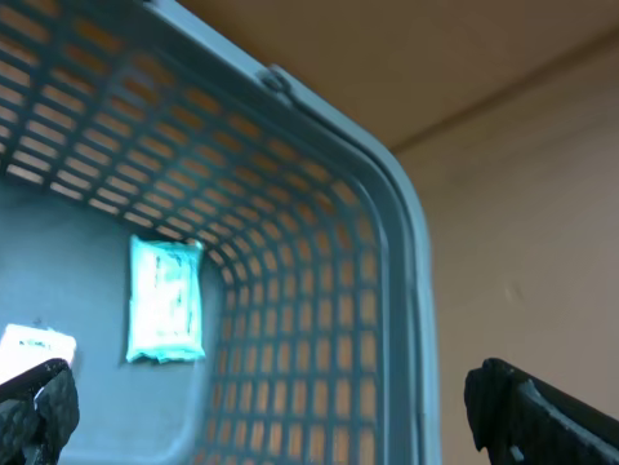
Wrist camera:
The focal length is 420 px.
To slide the pale green wipes pack away from the centre of the photo, which side of it should you push on, left or right? right
If the pale green wipes pack gets towed away from the middle of the image, which side goes first, left or right? left
